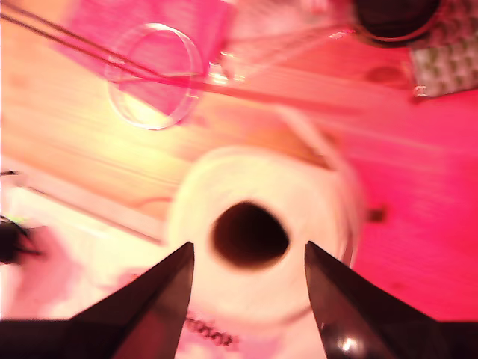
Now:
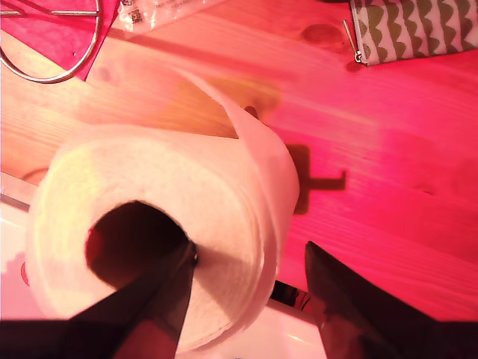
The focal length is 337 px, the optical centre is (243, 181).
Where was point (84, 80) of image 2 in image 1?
[184, 126]
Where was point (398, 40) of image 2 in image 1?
[456, 73]
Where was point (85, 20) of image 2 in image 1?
[186, 80]
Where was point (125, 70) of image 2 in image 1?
[216, 116]
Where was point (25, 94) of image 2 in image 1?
[139, 139]
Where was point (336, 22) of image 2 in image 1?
[396, 64]
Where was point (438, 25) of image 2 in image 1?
out of view
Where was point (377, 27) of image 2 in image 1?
[435, 64]
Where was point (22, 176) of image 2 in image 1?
[134, 206]
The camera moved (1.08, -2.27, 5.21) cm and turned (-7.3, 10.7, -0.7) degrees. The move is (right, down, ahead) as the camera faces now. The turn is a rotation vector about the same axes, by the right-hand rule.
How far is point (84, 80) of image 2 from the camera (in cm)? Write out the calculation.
Same point in image 1: (184, 126)
Lens distortion: small
Without the rotation = (184, 126) rotated by (7.3, -10.7, 0.7) degrees = (114, 75)
Shift in x = 114 - 84 = 30 px
Pixels from centre = 114 - 243 = -129 px
Depth = (focal length * move right - pixels from centre * move ahead) / shift = (337 * 1.08 - (-129) * 5.21) / 30 = (363.96 - (-672.09)) / 30 = 1036.05 / 30 = 34.5 cm
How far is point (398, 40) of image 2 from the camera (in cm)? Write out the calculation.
Same point in image 1: (456, 73)
Lens distortion: small
Without the rotation = (456, 73) rotated by (7.3, -10.7, 0.7) degrees = (385, 38)
Shift in x = 385 - 398 = -13 px
Pixels from centre = 385 - 243 = 142 px
Depth = (focal length * move right - pixels from centre * move ahead) / shift = (337 * 1.08 - 142 * 5.21) / (-13) = (363.96 - 739.82) / (-13) = -375.86 / (-13) = 28.9 cm
